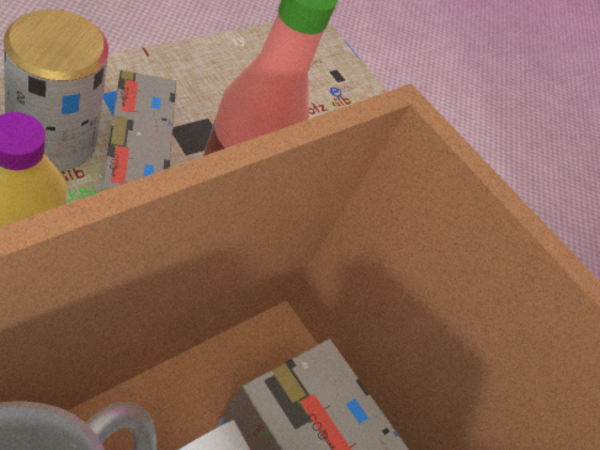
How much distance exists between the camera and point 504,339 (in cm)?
38.2

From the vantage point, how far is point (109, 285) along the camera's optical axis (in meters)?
0.325

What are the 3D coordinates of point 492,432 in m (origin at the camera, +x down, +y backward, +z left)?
(0.119, -0.415, -0.109)

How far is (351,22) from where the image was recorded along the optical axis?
87.26 inches

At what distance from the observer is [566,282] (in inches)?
13.40

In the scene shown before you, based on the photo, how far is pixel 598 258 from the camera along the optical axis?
1.937m

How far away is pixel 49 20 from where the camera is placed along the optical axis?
0.484m

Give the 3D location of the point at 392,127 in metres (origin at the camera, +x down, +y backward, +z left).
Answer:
(-0.053, -0.385, -0.050)

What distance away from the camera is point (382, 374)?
477mm

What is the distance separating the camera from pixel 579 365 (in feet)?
1.153

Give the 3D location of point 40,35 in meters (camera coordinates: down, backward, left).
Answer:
(-0.135, -0.473, 0.185)

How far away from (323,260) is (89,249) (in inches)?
8.87

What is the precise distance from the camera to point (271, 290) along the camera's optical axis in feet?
1.622
